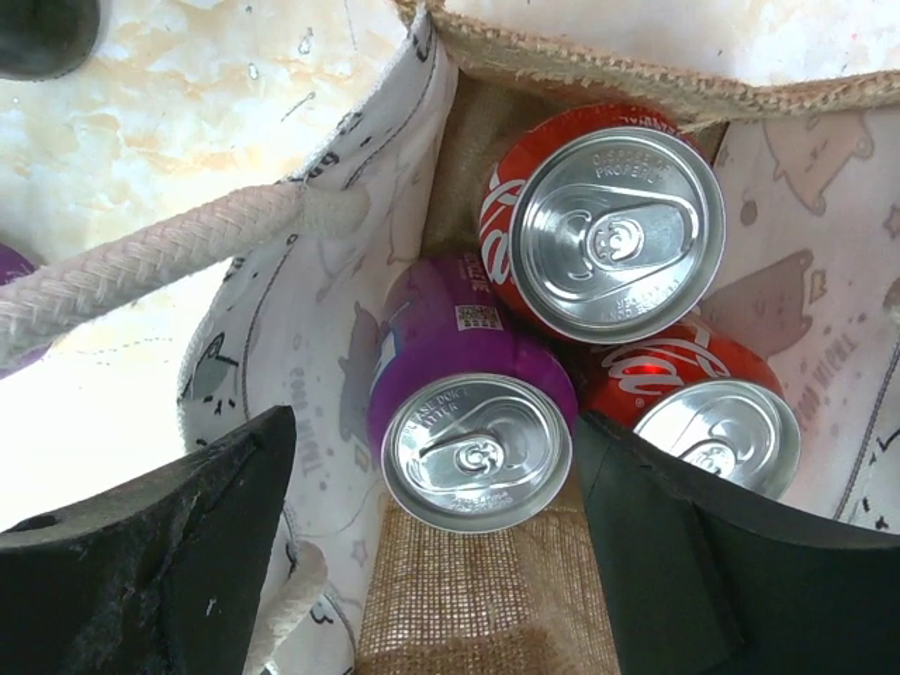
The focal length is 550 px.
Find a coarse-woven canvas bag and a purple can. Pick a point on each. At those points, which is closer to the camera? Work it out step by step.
Coarse-woven canvas bag: at (416, 598), depth ≈ 19.3 cm
Purple can: at (473, 407), depth ≈ 15.1 cm
Compare the depths: 15.1 < 19.3
Closer to the camera: purple can
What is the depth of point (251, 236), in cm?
9.2
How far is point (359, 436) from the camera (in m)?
0.201
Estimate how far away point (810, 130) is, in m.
0.171
